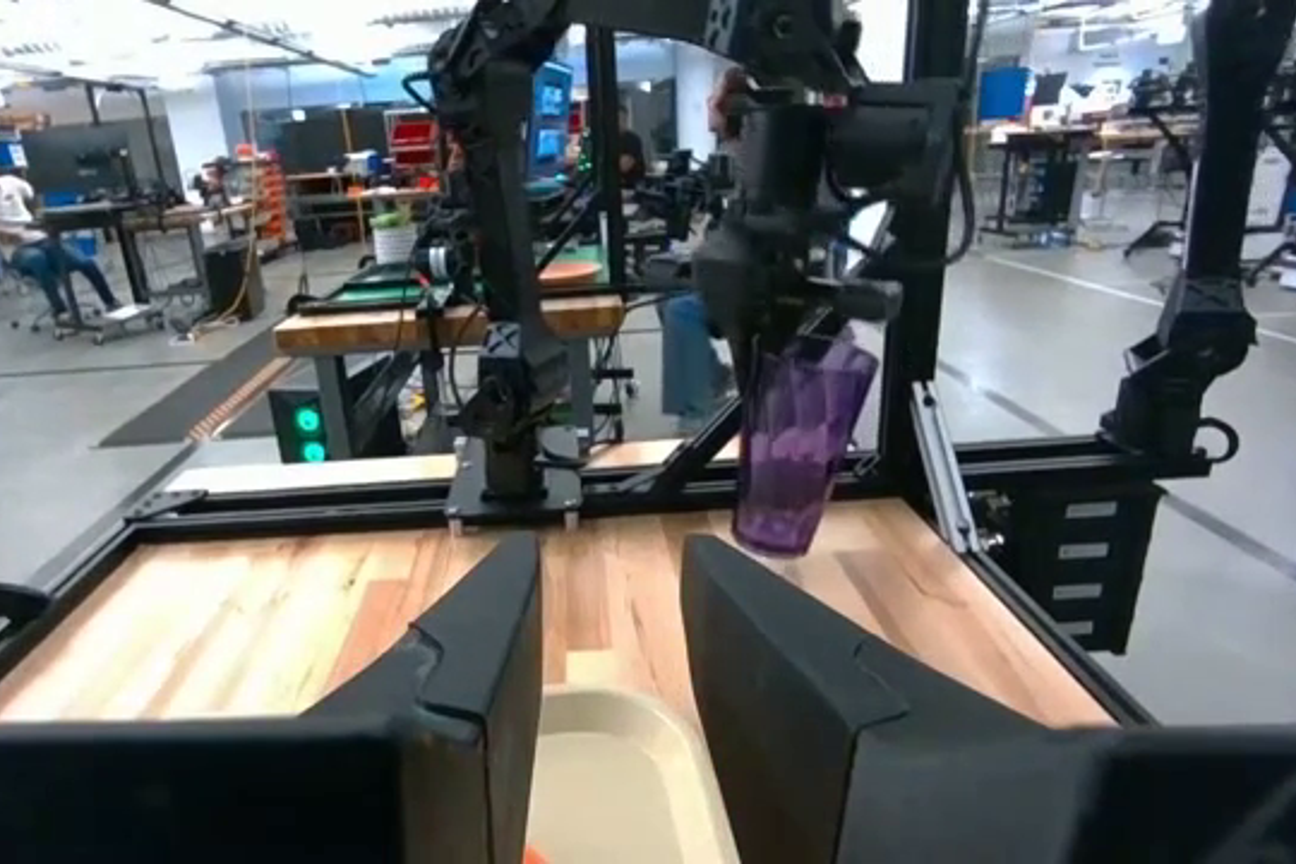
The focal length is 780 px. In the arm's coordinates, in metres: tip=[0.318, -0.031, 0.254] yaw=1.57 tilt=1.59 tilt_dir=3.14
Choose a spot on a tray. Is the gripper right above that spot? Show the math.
Tray: at (627, 790)
Going straight down, the gripper lands: below the picture
Gap right in the picture ≈ 0.005 m
Gap up in the picture ≈ 0.239 m
Picture right, in the arm's axes = (cos(yaw), sin(yaw)) = (cos(1.57), sin(1.57)) = (0.001, 1.000)
Picture up, in the arm's axes = (-sin(yaw), cos(yaw)) = (-1.000, 0.001)
Move = gap right · picture right + gap up · picture up = 0.005 · (0.001, 1.000) + 0.239 · (-1.000, 0.001) = (-0.239, 0.005) m
Goal = tip + move = (0.318, -0.031) + (-0.239, 0.005) = (0.079, -0.026) m
Distance to move = √((-0.239)² + 0.005²) = 0.239 m
Lined up (within 0.02 m)? 0.239 ≥ 0.02, so no
